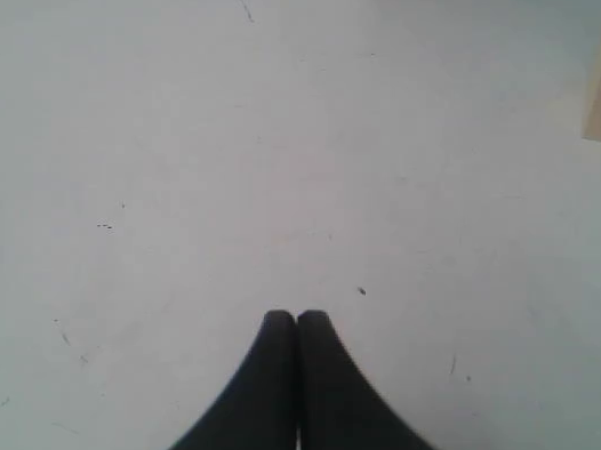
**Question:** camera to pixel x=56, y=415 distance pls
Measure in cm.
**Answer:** 25 cm

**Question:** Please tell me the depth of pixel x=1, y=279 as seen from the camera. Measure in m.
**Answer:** 0.31 m

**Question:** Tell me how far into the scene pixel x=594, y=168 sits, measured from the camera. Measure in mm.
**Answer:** 323 mm

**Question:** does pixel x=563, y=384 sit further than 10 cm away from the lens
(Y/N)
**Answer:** Y

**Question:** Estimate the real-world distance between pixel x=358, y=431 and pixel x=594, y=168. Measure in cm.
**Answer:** 30 cm

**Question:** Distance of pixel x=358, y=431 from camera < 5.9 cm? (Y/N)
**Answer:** N

